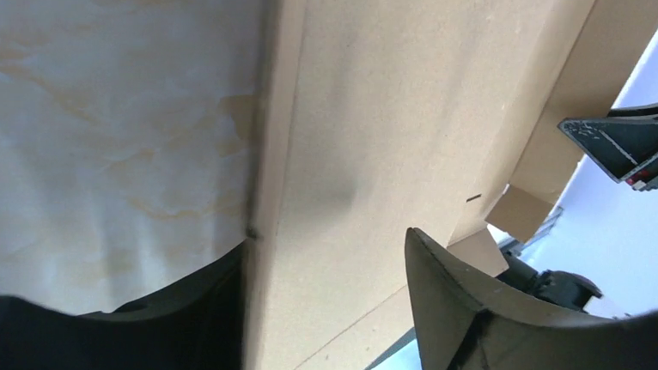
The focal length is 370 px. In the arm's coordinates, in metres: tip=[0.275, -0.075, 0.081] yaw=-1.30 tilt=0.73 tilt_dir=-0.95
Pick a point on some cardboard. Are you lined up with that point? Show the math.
Cardboard: at (419, 69)
Spot straight below the gripper: (306, 210)
Offset right in the picture: about 0.075 m
Offset up in the picture: about 0.045 m
Picture right, in the arm's axes = (cos(yaw), sin(yaw)) = (cos(-1.30), sin(-1.30)) = (0.267, -0.964)
Picture up, in the arm's axes = (-sin(yaw), cos(yaw)) = (0.964, 0.267)
Move = offset right * picture right + offset up * picture up = 0.075 * (0.267, -0.964) + 0.045 * (0.964, 0.267) = (0.063, -0.060) m
Goal = tip + move = (0.275, -0.075) + (0.063, -0.060) = (0.338, -0.135) m
Length of the move = sqrt(0.063^2 + (-0.060)^2) = 0.087 m
Lined up (within 0.02 m)? 0.087 >= 0.02, so no
